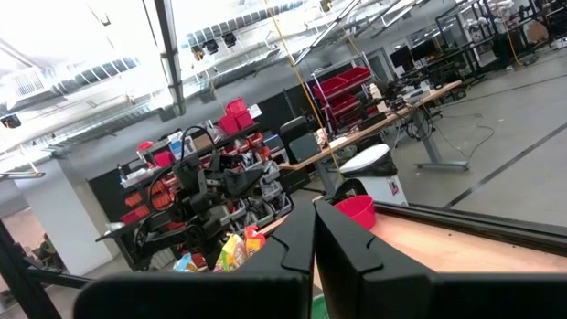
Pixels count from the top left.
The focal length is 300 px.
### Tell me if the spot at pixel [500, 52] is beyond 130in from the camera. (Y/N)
Y

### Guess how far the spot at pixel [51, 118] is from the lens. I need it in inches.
154.6

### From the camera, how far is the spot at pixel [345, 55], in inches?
194.6

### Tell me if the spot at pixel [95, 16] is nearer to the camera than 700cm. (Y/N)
Y

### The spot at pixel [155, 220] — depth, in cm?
79.7

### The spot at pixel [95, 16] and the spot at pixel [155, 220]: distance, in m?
3.181

